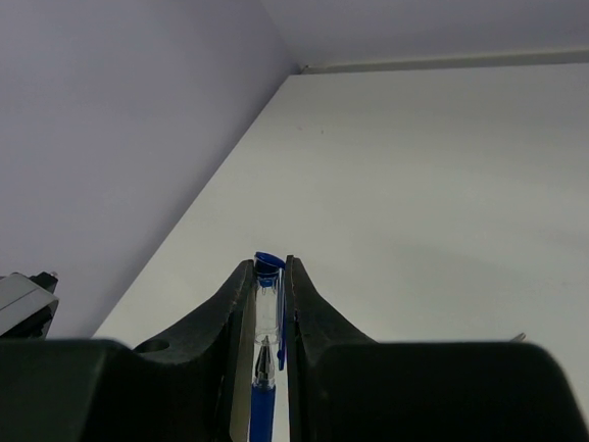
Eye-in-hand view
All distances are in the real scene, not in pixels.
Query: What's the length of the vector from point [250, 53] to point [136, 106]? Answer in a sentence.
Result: From point [250, 53] to point [136, 106] it is 9.7 in.
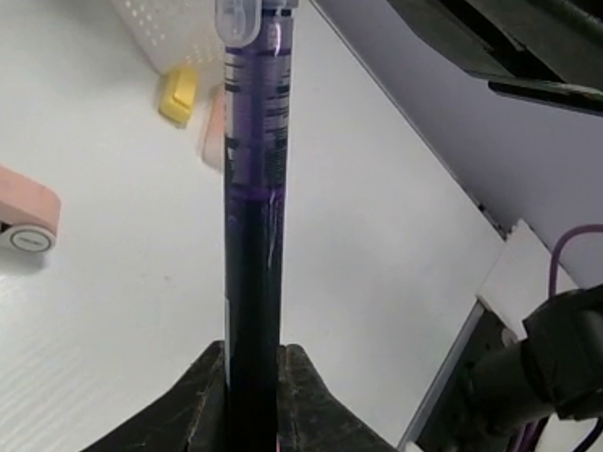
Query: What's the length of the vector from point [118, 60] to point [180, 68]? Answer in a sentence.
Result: From point [118, 60] to point [180, 68] it is 1.8 in.
